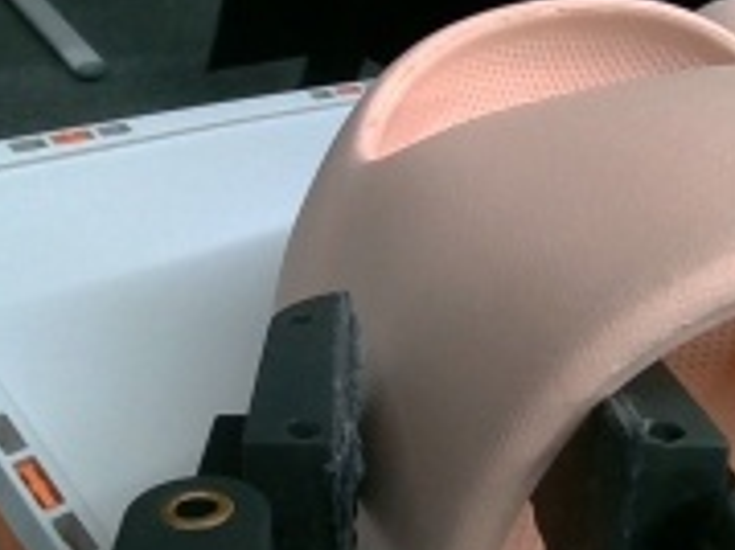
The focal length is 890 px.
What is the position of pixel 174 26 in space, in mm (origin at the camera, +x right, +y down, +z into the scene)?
(-456, -586, 2129)

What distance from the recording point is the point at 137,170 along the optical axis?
250 millimetres

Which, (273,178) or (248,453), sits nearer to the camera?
(248,453)

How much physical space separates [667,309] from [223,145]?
21.1cm

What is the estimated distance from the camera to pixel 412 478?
0.088 metres

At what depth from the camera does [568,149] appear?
0.330 feet

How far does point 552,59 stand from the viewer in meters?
0.181

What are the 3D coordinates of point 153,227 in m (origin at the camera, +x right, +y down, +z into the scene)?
(-0.056, -0.012, 0.234)

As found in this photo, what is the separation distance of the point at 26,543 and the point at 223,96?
6.092 feet

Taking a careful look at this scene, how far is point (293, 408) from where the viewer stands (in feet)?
0.264

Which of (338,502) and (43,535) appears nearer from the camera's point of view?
(338,502)

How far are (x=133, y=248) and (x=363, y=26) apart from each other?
1.465 metres

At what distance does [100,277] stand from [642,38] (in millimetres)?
134

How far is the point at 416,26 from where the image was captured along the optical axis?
1.577 meters

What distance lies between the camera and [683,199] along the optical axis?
3.43 inches

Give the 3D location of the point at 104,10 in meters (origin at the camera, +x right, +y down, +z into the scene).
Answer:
(-0.608, -0.611, 2.081)

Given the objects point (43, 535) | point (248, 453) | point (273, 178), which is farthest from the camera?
point (273, 178)

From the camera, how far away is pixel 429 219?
0.107 meters

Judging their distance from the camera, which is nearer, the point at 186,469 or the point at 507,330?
the point at 507,330

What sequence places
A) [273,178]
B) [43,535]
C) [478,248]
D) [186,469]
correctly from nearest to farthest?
[478,248], [43,535], [186,469], [273,178]

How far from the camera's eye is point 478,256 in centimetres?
9.5

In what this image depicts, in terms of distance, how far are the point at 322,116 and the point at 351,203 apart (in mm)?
174

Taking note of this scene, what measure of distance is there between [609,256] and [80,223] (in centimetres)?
17.2
